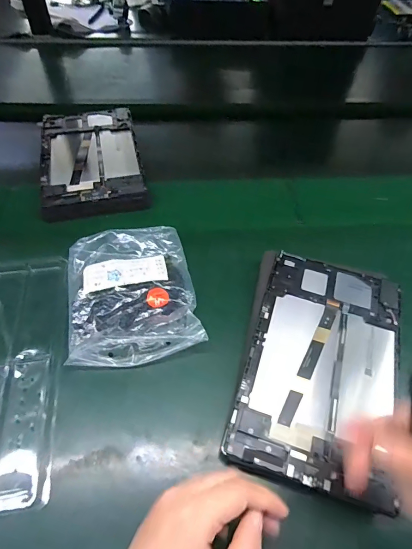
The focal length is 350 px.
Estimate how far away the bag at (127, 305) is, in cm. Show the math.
Edge pixels: (67, 334), (207, 335)
Real size ~ 16.3 cm
Size in pixels = sqrt((207 - 67)**2 + (335 - 334)**2) = 140 px
Depth = focal length * real size / size in pixels = 350 * 16.3 / 140 = 40.8 cm
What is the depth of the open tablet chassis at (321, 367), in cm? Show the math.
Edge pixels: (310, 258), (310, 489)
Real size ~ 23.5 cm
Size in pixels = 489 - 258 = 231 px
Depth = focal length * real size / size in pixels = 350 * 23.5 / 231 = 35.6 cm
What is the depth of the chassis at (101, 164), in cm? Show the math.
Edge pixels: (94, 112), (94, 215)
Real size ~ 16.5 cm
Size in pixels = 215 - 112 = 103 px
Depth = focal length * real size / size in pixels = 350 * 16.5 / 103 = 56.1 cm
